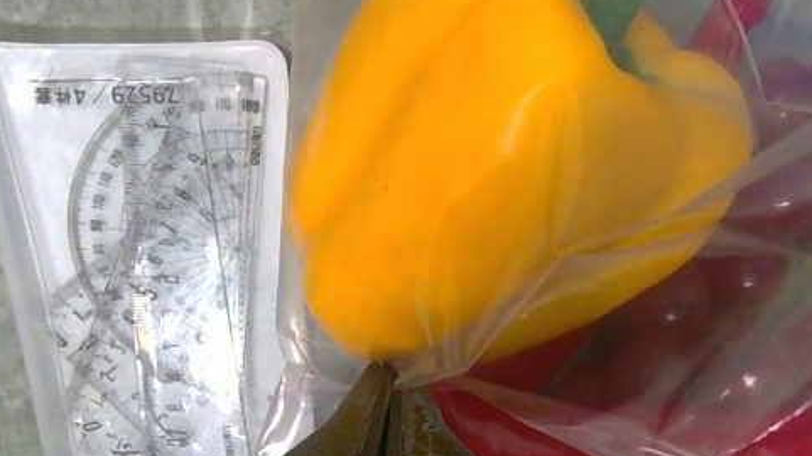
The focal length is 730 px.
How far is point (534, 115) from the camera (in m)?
0.102
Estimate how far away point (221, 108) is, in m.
0.179
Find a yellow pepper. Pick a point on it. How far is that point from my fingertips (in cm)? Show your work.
Where the fingertips would meet: at (396, 377), depth ~ 14.9 cm
Yellow pepper: at (520, 130), depth ~ 10.2 cm
Forward = object depth - fingertip depth = 10.2 - 14.9 = -4.7 cm
Right of the fingertips ~ 1.9 cm
Down from the fingertips ~ -4.0 cm
Distance = sqrt(forward**2 + right**2 + down**2) = sqrt((-4.7)**2 + 1.9**2 + (-4.0)**2) = 6.5 cm
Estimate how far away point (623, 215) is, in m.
0.118
